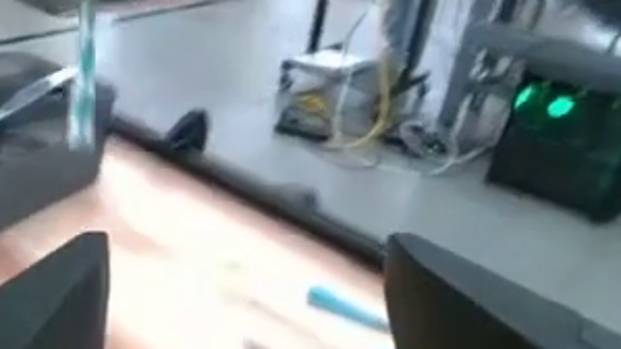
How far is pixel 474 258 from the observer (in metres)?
2.382

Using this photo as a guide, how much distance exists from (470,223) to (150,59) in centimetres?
190.3

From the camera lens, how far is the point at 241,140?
9.488ft

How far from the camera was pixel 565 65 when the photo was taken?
2.720 m

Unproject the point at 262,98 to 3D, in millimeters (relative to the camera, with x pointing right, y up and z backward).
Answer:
(-247, 377, -3353)

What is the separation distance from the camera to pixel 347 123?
3.166 metres

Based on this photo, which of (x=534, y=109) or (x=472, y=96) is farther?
(x=472, y=96)

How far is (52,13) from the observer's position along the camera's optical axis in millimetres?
3825

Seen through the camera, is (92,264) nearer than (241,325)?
Yes

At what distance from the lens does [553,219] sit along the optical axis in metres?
2.760

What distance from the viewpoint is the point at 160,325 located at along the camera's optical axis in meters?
0.435

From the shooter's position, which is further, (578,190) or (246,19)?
(246,19)

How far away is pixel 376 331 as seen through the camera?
48.4cm

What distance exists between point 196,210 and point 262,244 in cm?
6.8

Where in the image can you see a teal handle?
[82, 82]

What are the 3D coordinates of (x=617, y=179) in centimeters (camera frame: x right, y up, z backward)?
(111.1, -1.5, -271.6)

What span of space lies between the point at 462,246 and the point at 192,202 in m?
1.963

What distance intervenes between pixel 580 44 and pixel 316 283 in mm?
2729
